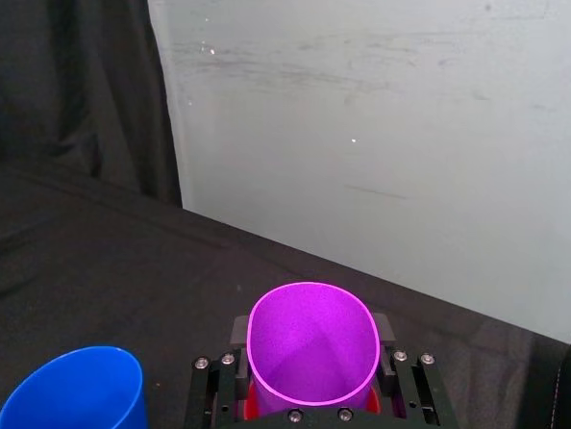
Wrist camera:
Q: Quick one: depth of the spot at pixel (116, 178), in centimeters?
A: 87.5cm.
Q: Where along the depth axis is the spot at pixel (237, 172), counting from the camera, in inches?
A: 33.6in.
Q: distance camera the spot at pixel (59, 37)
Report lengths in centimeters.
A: 71.5cm.
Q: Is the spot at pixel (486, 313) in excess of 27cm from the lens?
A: Yep.
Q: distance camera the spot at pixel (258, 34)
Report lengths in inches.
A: 27.0in.
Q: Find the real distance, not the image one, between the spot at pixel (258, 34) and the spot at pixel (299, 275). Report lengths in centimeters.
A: 48.9cm.
